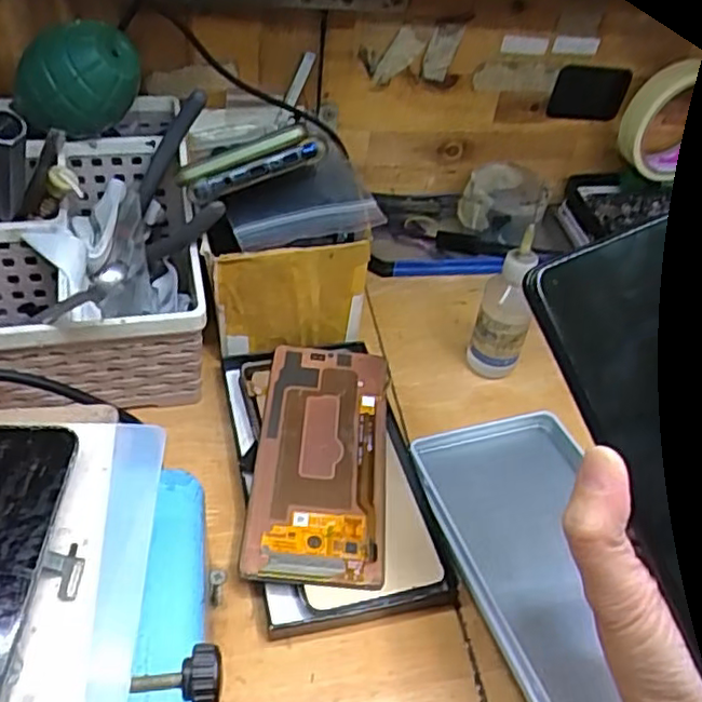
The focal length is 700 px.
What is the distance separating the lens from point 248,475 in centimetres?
39.0

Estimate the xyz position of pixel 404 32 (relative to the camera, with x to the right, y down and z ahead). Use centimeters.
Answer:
(3.6, -21.5, 46.9)

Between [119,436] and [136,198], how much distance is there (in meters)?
0.255

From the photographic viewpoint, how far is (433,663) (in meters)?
0.330

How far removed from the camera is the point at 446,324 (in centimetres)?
49.3

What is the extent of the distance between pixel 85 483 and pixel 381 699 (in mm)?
176

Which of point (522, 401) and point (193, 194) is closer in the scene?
point (193, 194)

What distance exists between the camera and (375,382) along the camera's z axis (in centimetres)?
42.6

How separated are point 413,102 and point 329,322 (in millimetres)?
190

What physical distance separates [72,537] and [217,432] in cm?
20.1

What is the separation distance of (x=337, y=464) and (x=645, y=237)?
0.678 ft

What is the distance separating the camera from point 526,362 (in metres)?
0.462

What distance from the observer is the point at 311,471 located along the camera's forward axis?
0.380 meters

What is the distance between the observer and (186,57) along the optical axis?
1.458ft

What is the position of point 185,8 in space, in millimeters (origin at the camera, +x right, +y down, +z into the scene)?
(-107, -221, 448)

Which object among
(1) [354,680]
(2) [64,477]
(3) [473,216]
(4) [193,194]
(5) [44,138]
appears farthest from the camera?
(3) [473,216]

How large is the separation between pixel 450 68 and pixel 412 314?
0.582 feet

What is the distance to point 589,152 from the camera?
555 mm

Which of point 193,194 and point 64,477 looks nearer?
point 64,477

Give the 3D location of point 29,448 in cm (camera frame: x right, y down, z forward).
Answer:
(-10.6, 3.2, 22.9)

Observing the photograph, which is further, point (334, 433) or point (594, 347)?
point (334, 433)

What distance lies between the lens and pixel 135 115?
48.1 cm

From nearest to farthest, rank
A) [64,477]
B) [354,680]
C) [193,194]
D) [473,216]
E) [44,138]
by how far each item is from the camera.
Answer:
[64,477], [354,680], [193,194], [44,138], [473,216]
